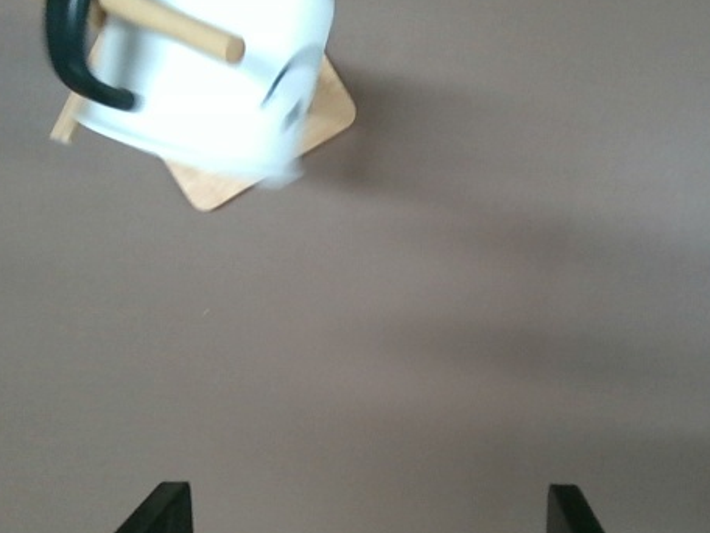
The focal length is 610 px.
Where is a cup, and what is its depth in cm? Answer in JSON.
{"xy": [187, 106], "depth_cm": 23.0}
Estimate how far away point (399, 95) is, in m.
0.513
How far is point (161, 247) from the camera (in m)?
0.528
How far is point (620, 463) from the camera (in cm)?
58.4
